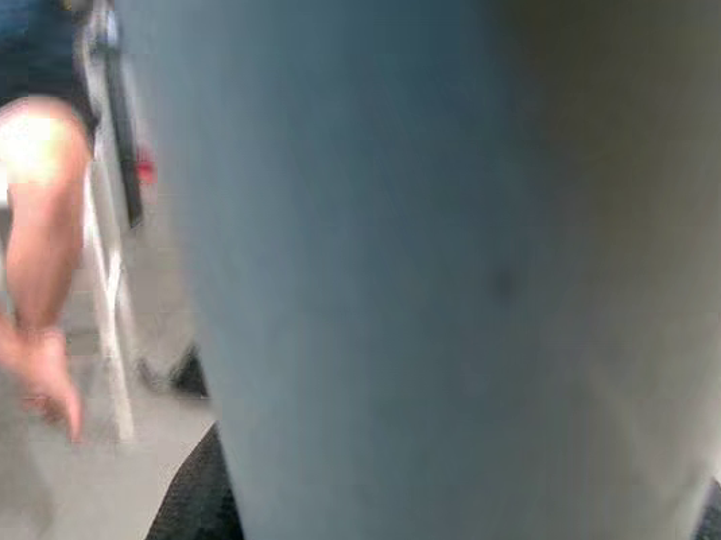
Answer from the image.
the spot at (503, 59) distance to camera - 1.6 inches
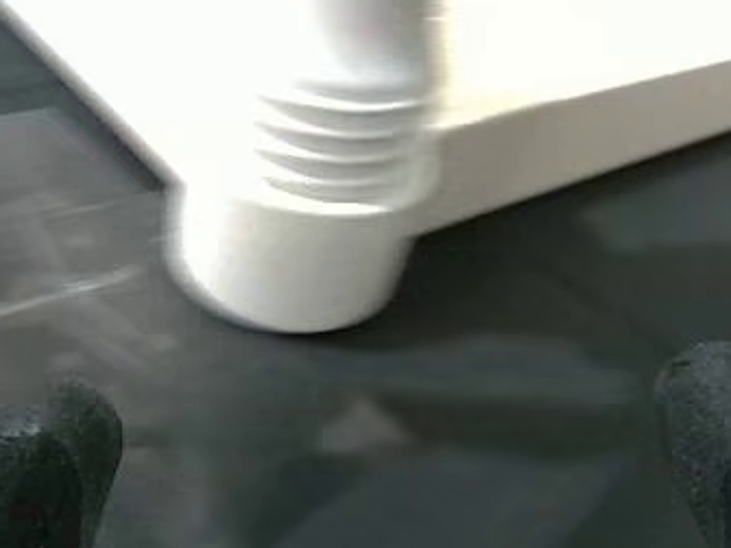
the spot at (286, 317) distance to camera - 7.6 inches
